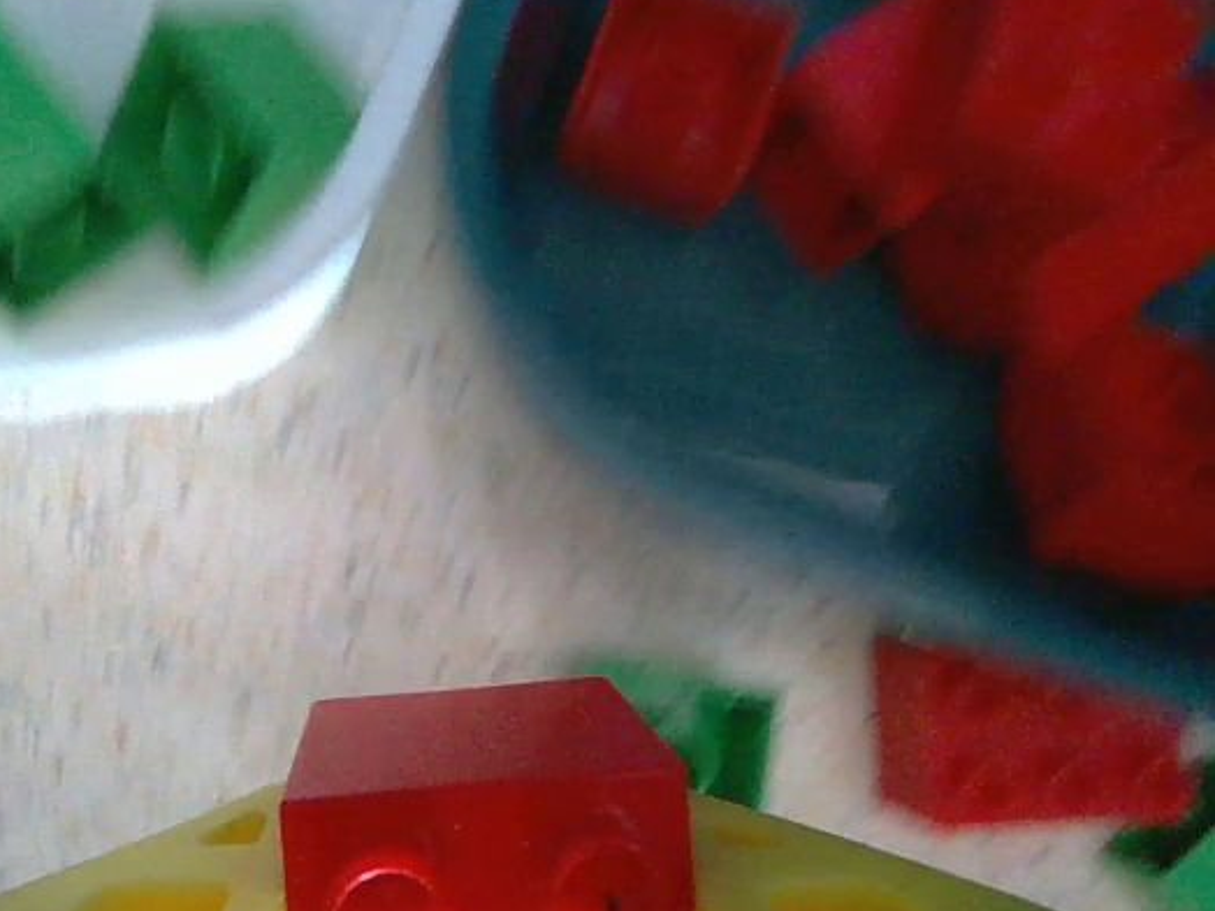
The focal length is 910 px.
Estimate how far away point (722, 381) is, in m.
0.173
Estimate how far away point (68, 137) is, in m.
0.138
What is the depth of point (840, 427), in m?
0.174
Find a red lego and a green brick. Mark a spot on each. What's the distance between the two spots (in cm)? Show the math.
Red lego: at (666, 119), depth: about 15.4 cm
Green brick: at (233, 124), depth: about 14.3 cm
Difference in the image plane: about 7.1 cm
Depth difference = 15.4 - 14.3 = 1.1 cm
Straight-line distance = sqrt(difference in the image plane^2 + depth difference^2) = sqrt(7.1^2 + 1.1^2) = 7.2 cm
